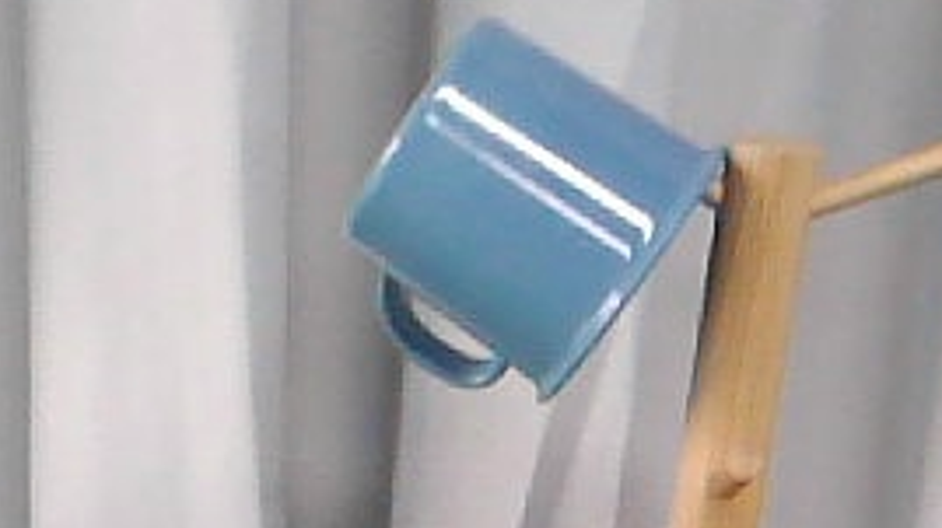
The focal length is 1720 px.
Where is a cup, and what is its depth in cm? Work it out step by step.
Pixel: (523, 201)
Opposite edges: (394, 142), (630, 299)
Size in the image = √((630 - 394)² + (299 - 142)²) = 283 px
Physical size ≈ 6.7 cm
Depth = focal length × physical size / size in the image = 1720 × 6.7 / 283 = 40.7 cm
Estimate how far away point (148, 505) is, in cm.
61.9
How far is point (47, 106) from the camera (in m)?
0.58
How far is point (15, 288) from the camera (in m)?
0.63
